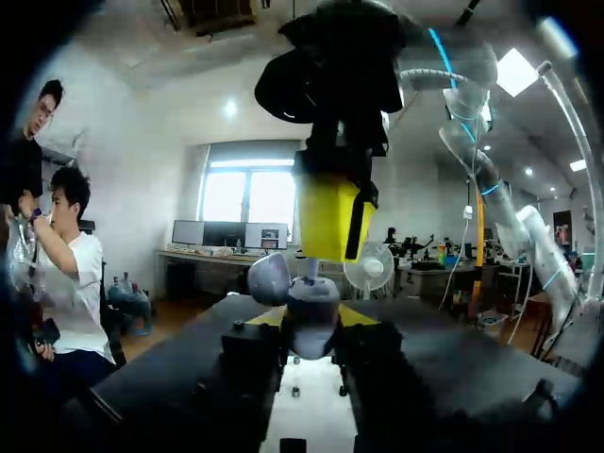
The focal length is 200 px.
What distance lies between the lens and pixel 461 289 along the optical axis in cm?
131.5

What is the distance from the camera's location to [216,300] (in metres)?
2.525

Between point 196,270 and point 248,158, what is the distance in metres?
1.986

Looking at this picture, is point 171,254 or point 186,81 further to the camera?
point 171,254

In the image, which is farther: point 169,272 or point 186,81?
point 169,272

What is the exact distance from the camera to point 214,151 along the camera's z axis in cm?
298.1

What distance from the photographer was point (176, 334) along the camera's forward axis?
0.958 feet

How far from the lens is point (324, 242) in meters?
0.089

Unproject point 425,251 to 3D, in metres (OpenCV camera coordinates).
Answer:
(1.617, 0.294, 2.470)

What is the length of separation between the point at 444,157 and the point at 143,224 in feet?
16.033

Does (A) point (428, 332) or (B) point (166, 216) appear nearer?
(A) point (428, 332)

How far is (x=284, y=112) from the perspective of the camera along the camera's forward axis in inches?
5.62

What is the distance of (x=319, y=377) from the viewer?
226mm

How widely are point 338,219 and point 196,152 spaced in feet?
12.267

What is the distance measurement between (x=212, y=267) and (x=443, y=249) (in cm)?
299.1

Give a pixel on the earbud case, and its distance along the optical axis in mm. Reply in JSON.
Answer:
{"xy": [310, 307], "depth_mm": 88}

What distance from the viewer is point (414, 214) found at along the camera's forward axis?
2.818 metres

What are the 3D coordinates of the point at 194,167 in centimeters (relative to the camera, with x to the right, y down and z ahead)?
(-200.1, -109.2, 289.0)
